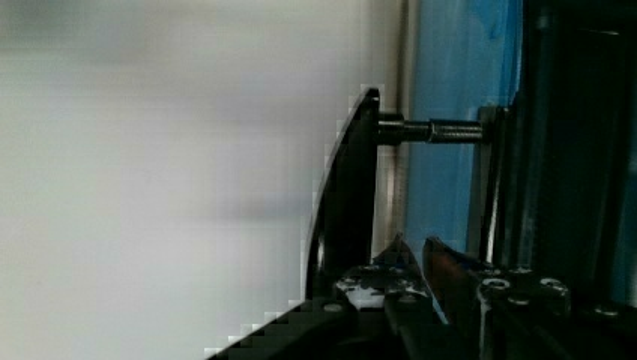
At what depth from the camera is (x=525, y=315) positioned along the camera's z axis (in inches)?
4.14

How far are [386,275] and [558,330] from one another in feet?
0.166

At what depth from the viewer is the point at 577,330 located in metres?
0.092

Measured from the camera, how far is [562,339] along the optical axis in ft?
0.289

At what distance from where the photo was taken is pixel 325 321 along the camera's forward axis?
4.31 inches

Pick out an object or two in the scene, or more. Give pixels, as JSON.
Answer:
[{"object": "threaded post", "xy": [442, 131]}]

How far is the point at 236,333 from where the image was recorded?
412 mm

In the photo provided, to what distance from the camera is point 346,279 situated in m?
0.133

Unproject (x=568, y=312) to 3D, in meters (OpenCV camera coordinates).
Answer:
(0.057, 0.032, 0.109)

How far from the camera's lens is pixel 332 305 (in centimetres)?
11.6

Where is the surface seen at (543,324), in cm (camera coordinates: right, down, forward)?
(4.6, 3.2, 9.8)

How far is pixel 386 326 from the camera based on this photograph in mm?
103
